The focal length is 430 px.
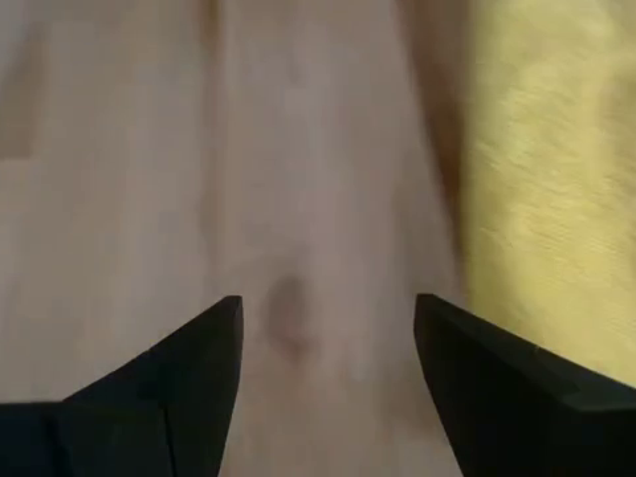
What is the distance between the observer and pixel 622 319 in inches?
5.65

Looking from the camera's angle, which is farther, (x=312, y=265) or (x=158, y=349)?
(x=312, y=265)

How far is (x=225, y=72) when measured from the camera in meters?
0.20

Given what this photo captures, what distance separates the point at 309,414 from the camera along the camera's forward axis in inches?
5.44

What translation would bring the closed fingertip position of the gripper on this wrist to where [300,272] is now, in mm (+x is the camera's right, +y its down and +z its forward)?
(-11, -7, 46)

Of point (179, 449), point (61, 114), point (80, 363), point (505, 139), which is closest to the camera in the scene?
point (179, 449)

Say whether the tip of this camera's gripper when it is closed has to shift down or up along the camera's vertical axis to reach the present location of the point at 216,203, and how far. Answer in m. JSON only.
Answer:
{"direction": "up", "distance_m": 0.033}

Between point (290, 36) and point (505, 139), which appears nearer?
point (505, 139)

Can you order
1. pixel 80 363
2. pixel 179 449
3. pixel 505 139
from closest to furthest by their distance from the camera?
pixel 179 449 < pixel 80 363 < pixel 505 139

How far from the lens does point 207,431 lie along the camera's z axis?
7.5 cm

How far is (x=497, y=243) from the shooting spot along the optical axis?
0.509 feet

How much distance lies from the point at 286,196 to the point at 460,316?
0.09m

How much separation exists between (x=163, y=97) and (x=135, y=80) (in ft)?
0.06

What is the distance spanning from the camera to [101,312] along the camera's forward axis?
15.4cm

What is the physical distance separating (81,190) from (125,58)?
0.241ft

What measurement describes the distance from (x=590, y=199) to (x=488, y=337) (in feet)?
0.35

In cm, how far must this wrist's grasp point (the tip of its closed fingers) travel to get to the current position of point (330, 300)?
4.2

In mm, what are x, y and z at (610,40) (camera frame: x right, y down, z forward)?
(119, -81, 183)

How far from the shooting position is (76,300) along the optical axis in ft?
0.51

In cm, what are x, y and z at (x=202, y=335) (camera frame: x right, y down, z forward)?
(-2.2, 1.8, 7.8)

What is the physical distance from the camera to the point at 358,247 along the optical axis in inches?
6.20

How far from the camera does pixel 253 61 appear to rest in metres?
0.20

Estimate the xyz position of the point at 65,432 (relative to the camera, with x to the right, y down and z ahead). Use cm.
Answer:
(-2.2, 1.7, 3.5)

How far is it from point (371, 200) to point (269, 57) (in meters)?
0.09

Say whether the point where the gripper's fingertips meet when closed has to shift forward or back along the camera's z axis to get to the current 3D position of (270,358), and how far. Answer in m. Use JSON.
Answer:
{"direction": "forward", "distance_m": 0.035}

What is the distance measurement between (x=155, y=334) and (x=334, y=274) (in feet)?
0.22
